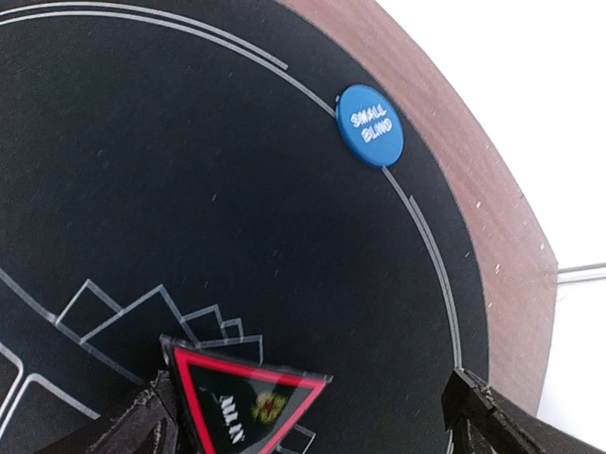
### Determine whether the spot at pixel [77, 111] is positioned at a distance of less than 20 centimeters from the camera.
Yes

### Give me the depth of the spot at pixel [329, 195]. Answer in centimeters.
14.8 centimeters

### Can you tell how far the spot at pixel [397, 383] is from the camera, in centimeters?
15.2 centimeters

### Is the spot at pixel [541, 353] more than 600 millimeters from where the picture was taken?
No

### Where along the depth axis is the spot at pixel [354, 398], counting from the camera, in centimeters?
13.6 centimeters

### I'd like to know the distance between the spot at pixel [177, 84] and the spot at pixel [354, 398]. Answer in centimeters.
16.0 centimeters

